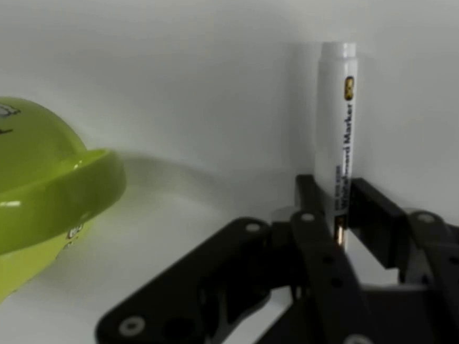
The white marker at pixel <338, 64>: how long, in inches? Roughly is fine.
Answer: 3 in
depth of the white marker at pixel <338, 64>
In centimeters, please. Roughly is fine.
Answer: 14 cm
